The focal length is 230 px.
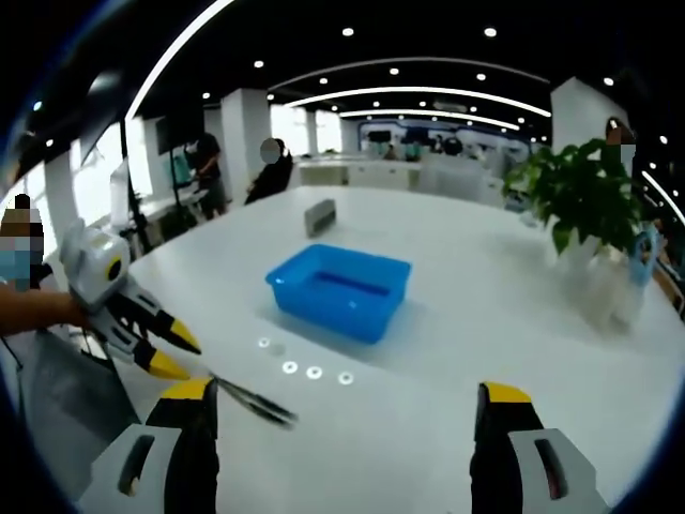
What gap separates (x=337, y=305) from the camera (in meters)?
0.252

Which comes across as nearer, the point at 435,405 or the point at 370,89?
the point at 435,405

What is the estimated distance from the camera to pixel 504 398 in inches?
2.77

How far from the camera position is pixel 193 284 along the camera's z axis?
383 mm

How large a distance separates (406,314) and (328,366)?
13.1cm

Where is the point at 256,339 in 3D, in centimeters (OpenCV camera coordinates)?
(-11.5, 8.7, 26.6)

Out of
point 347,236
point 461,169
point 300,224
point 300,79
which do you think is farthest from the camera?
point 300,79

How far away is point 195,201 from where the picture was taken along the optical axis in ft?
6.095

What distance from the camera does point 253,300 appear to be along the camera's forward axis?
0.338 metres

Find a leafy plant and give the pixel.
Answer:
[584,193]

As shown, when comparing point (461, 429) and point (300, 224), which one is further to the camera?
point (300, 224)

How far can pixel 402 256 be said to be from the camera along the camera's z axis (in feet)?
1.458

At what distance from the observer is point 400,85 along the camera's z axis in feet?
10.832

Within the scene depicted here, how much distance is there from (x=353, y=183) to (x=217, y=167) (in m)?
1.676

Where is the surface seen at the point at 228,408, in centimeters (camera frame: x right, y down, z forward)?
(-12.0, 13.9, 17.9)

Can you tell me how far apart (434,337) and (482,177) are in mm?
1468

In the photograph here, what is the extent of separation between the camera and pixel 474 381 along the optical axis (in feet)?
0.648

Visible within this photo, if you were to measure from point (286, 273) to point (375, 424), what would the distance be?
0.757ft
